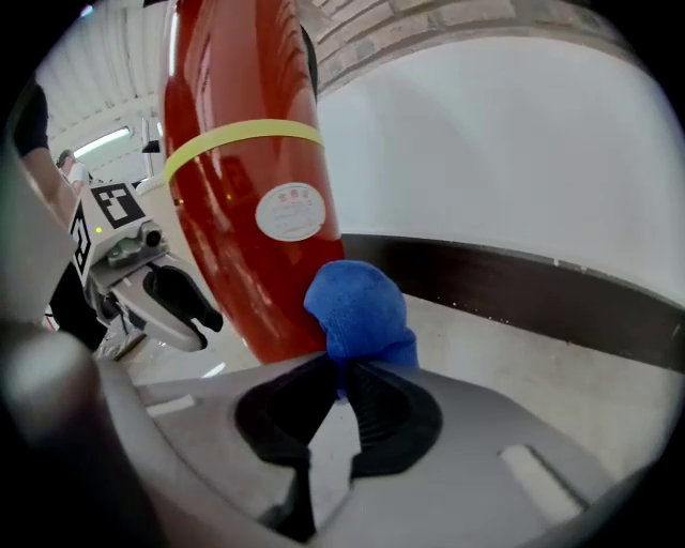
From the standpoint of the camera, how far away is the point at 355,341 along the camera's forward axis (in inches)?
3.55

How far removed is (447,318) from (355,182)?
0.25 metres

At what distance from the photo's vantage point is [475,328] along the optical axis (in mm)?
158

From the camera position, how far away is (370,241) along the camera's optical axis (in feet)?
0.82

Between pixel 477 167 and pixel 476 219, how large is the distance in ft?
0.19

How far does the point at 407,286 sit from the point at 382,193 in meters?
0.14

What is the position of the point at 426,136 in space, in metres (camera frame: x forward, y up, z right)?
(0.152, 0.171, 0.103)

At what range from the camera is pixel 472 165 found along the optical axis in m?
0.13

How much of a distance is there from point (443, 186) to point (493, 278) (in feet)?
0.40

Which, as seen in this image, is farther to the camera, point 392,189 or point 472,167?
point 392,189

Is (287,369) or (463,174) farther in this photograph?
(463,174)

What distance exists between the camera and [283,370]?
0.07 m

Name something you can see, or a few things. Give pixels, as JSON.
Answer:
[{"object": "smooth white wall", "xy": [514, 151]}, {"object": "cloth", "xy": [359, 311]}]

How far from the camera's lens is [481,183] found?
0.13m

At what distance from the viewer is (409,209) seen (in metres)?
0.20

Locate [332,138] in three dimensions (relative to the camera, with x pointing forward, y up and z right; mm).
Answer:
(252, 255, -22)

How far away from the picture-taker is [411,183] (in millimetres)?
186

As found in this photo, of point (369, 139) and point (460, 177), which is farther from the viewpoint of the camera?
point (369, 139)
